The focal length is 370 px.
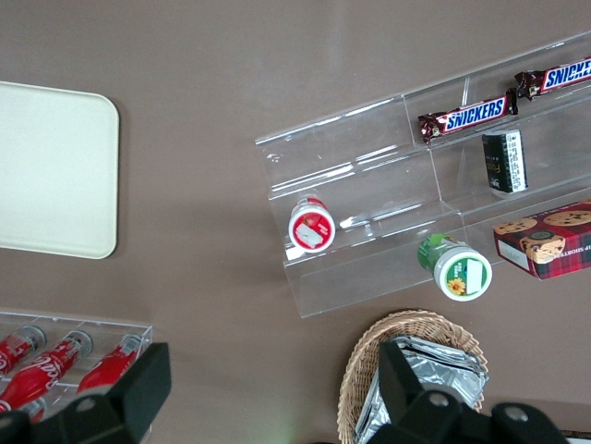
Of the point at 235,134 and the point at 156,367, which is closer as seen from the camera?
the point at 156,367

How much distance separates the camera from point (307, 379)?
0.634 metres

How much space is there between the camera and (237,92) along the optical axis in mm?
540

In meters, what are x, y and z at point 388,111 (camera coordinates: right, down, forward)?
(0.128, -0.159, 0.541)

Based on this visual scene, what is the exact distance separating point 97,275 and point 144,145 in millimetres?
231

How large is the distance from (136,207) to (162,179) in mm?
63

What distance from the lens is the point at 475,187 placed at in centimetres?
56.5

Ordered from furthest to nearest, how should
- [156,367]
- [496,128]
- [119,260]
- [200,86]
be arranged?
1. [119,260]
2. [200,86]
3. [496,128]
4. [156,367]

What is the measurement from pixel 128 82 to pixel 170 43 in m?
0.084

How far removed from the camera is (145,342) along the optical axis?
2.012 ft

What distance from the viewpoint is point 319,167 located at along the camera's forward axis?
1.827ft

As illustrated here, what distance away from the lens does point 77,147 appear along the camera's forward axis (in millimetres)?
565

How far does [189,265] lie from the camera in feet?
1.962

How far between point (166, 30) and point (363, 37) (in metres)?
0.280

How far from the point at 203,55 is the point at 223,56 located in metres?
0.028

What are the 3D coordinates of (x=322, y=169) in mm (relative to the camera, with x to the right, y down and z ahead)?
(33, -75, 557)

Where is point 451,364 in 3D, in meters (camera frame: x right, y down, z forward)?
(0.217, 0.211, 0.533)

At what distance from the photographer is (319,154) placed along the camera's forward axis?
1.814ft

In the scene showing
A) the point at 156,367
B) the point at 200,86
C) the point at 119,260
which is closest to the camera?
the point at 156,367

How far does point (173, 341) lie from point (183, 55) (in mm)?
457

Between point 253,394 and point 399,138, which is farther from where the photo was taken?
point 253,394

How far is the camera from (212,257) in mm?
594
